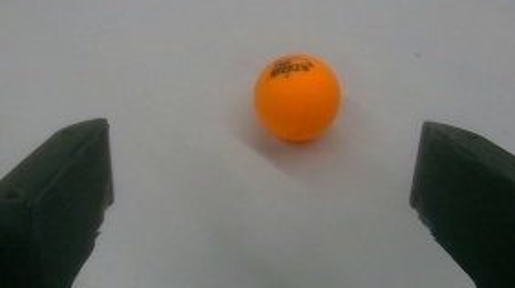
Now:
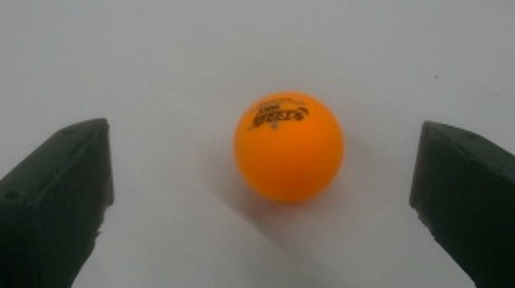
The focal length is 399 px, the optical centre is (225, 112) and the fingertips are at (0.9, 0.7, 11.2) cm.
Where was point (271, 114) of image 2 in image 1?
[284, 67]
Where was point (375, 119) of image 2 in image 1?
[367, 87]
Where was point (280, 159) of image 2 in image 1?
[291, 101]
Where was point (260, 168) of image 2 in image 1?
[275, 110]
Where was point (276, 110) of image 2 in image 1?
[288, 64]
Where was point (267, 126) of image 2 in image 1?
[281, 76]
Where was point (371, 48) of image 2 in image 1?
[364, 32]
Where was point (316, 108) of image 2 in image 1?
[319, 64]
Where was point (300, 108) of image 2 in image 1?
[306, 62]
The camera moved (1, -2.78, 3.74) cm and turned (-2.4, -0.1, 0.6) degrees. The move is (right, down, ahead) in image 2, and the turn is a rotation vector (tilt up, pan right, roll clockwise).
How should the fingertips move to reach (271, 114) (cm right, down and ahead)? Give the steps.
Match in image 1: (284, 67)
Lens distortion: small
Corrected for the turn = (284, 67) rotated by (2.4, 0.1, -0.6) degrees = (284, 49)
Parallax in y = 49 - 114 = -65 px
Pixels from centre = 49 - 112 = -63 px
Depth = (focal length * move down - pixels from centre * move ahead) / parallax = (399 * (-2.78) - (-63) * 3.74) / (-65) = (-1109.22 - (-235.62)) / (-65) = -873.6 / (-65) = 13.4 cm
Right of the camera = (x - centre x) * depth / focal length = (271 - 225) * 13.4 / 399 = 1.5 cm
Down from the camera = (y - centre y) * depth / focal length = (114 - 112) * 13.4 / 399 = 0.1 cm
Offset = (right, down, depth) - fingertips = (1.5, 0.1, 13.4) - (0.9, 0.7, 11.2) = (0.6, -0.6, 2.2) cm
Between the fingers? no
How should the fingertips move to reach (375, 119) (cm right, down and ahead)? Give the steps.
Match in image 1: (367, 87)
Lens distortion: small
Corrected for the turn = (367, 87) rotated by (2.4, 0.1, -0.6) degrees = (368, 69)
Parallax in y = 69 - 119 = -50 px
Pixels from centre = 69 - 112 = -43 px
Depth = (focal length * move down - pixels from centre * move ahead) / parallax = (399 * (-2.78) - (-43) * 3.74) / (-50) = (-1109.22 - (-160.82)) / (-50) = -948.4 / (-50) = 19.0 cm
Right of the camera = (x - centre x) * depth / focal length = (375 - 225) * 19.0 / 399 = 7.1 cm
Down from the camera = (y - centre y) * depth / focal length = (119 - 112) * 19.0 / 399 = 0.3 cm
Offset = (right, down, depth) - fingertips = (7.1, 0.3, 19.0) - (0.9, 0.7, 11.2) = (6.2, -0.4, 7.8) cm
Between the fingers? no
